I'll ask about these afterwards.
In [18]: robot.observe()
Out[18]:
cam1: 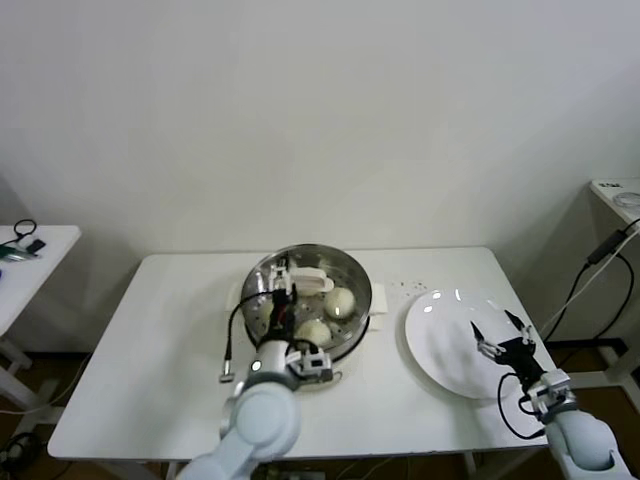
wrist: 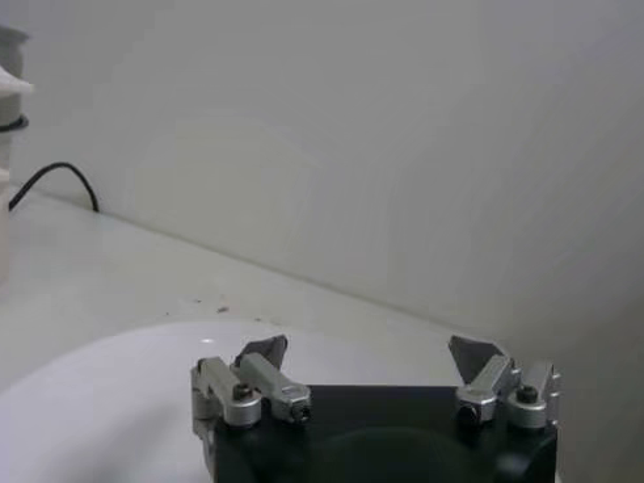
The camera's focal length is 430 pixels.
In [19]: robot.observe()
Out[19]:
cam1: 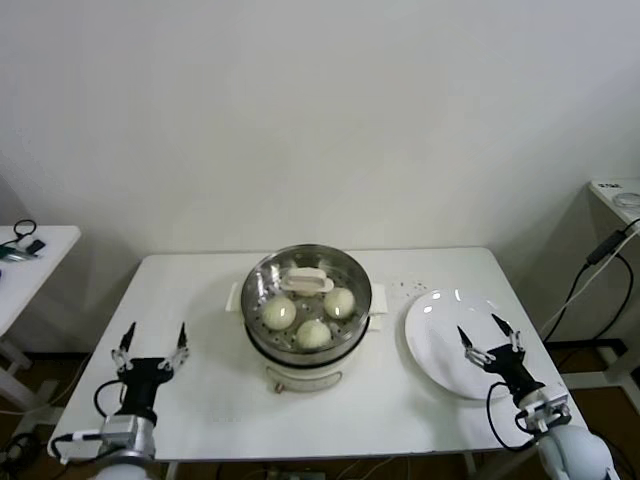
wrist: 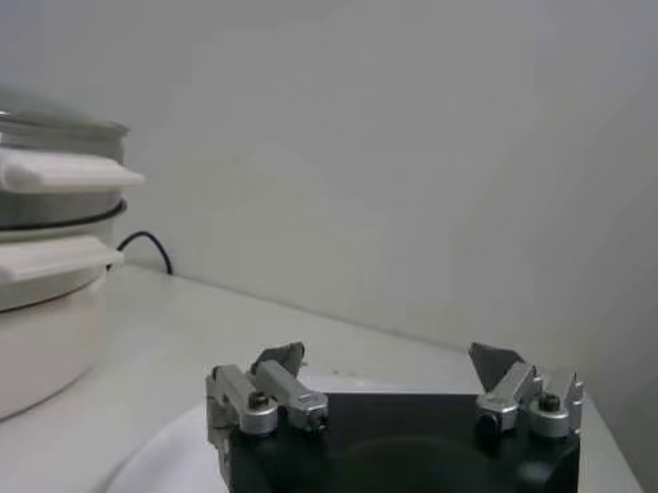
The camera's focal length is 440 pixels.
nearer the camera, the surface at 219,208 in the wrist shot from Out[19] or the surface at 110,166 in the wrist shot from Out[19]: surface at 110,166 in the wrist shot from Out[19]
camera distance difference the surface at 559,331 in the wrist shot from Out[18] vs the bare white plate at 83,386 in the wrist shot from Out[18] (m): 0.242
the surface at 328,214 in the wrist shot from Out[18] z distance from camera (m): 0.577
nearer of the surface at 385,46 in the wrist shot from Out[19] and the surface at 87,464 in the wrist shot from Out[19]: surface at 87,464 in the wrist shot from Out[19]
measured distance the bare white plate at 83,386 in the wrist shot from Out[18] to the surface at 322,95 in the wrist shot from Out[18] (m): 0.407
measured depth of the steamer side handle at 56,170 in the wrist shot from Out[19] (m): 0.283
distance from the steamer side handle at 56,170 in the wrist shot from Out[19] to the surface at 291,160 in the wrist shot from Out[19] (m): 0.365
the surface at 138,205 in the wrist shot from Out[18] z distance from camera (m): 0.645
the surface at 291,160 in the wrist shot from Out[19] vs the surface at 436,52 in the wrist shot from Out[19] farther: surface at 291,160 in the wrist shot from Out[19]
